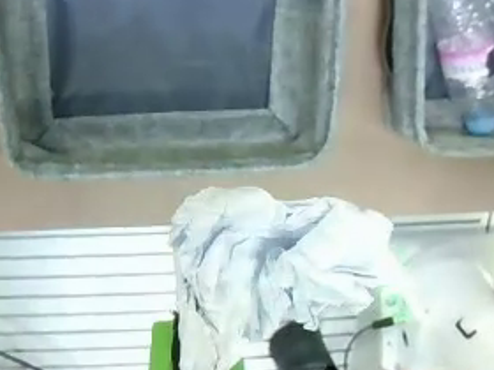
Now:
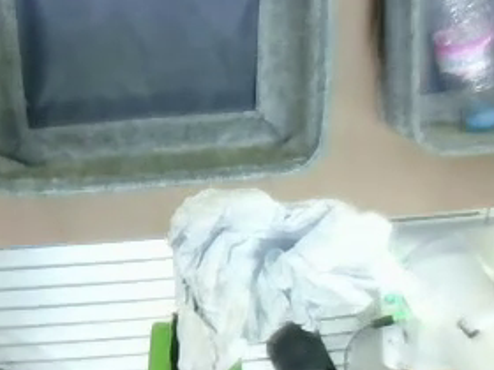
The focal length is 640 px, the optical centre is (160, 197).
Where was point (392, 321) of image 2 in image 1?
[392, 323]
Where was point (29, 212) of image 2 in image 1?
[48, 198]
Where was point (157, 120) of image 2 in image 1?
[175, 114]
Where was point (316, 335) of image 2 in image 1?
[317, 334]
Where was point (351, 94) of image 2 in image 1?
[360, 96]
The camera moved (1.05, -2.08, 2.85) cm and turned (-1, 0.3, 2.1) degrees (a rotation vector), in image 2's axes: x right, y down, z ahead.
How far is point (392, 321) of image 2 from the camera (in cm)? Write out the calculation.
In image 1: (392, 323)
Lens distortion: too large to triangulate
Depth by eye ≈ 83.3 cm
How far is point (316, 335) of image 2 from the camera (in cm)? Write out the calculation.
In image 1: (317, 334)
Lens distortion: too large to triangulate
Depth by eye ≈ 85.5 cm
